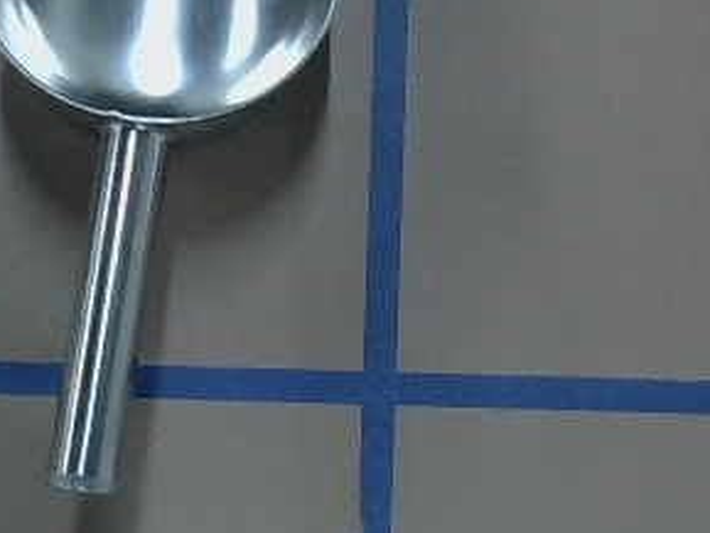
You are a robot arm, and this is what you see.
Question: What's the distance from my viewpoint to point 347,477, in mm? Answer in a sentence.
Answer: The distance between the lens and point 347,477 is 329mm.

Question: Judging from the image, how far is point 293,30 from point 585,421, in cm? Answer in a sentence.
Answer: Point 585,421 lies at a distance from point 293,30 of about 14.0cm.

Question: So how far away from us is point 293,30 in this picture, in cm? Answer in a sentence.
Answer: Measured from the camera, point 293,30 is 30.5cm away.

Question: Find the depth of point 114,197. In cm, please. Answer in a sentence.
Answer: In this image, the depth of point 114,197 is roughly 28.5cm.

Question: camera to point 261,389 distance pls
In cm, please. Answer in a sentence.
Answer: The depth of point 261,389 is 32.9cm.

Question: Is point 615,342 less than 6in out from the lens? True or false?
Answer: False.

